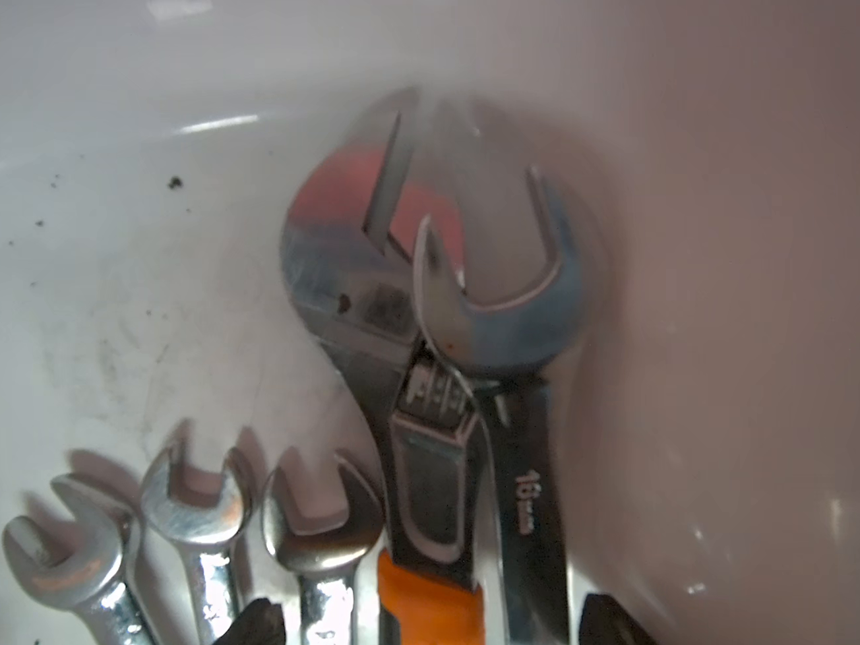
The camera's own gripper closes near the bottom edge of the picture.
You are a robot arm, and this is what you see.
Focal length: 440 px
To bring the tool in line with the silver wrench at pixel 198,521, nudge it left.
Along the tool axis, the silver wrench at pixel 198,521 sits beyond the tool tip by 16 mm.
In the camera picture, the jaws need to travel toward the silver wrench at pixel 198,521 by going up.
